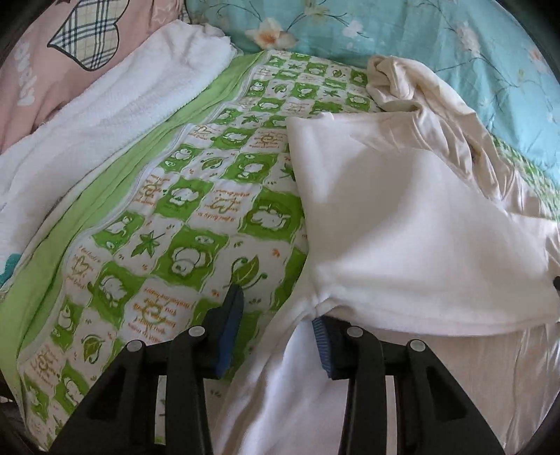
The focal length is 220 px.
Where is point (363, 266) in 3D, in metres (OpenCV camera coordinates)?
(0.051, 0.018, 0.118)

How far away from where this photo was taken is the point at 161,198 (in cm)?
17.2

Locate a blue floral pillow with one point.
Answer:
[420, 39]

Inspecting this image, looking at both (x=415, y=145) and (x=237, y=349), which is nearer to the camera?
(x=237, y=349)

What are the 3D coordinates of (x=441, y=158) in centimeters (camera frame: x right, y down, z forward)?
(19.6, -9.1, 18.7)

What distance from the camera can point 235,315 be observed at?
0.097 meters

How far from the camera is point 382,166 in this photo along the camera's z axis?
0.183 metres

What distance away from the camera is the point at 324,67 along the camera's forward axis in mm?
315

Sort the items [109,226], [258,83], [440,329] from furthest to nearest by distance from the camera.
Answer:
[258,83] > [109,226] > [440,329]

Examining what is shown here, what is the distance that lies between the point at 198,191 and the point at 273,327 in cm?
13.0

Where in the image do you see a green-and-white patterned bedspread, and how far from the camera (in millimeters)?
(168, 224), 157 millimeters

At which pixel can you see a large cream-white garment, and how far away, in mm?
(403, 224), 146 mm

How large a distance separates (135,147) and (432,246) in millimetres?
336

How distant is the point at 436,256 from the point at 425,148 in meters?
0.138

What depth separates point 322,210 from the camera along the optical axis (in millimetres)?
147

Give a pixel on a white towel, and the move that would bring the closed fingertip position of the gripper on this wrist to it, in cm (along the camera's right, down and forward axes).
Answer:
[116, 105], offset (-26.5, -25.1, 10.5)

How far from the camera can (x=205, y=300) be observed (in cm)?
12.5

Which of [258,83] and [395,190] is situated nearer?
[395,190]

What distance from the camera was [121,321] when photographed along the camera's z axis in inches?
4.32

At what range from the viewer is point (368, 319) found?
10.4cm

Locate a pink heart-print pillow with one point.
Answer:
[60,46]
